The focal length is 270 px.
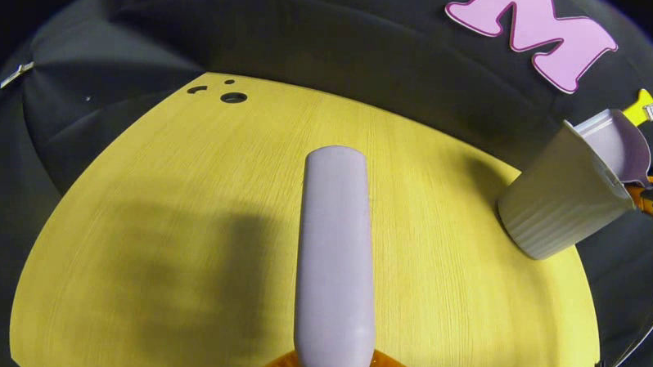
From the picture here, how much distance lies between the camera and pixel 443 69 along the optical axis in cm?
47.1

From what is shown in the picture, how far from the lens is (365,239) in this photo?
120mm

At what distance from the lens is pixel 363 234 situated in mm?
121

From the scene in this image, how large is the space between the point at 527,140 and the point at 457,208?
369mm

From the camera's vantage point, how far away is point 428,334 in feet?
0.743

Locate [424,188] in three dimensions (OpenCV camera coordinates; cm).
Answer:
(16.4, 0.5, 42.0)

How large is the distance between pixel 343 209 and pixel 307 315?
0.192 ft

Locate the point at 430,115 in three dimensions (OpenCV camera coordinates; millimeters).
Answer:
(246, -196, 583)

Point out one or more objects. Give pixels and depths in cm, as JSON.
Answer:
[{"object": "white garbage bin", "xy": [555, 194], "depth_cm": 30.7}, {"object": "yellow table", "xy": [156, 243], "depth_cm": 23.7}, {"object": "broom", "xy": [334, 261], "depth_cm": 10.9}]

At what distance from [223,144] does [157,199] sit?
0.142 meters

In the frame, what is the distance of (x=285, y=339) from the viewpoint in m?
0.195

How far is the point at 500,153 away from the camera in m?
0.602

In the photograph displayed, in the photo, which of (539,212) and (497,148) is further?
(497,148)

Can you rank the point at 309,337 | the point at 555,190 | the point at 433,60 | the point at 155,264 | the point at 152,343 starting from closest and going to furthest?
the point at 309,337
the point at 152,343
the point at 155,264
the point at 555,190
the point at 433,60

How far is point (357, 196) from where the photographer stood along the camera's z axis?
0.435 feet

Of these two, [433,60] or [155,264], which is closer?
[155,264]

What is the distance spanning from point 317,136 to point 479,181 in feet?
1.164

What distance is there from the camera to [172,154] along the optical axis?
34.1 centimetres
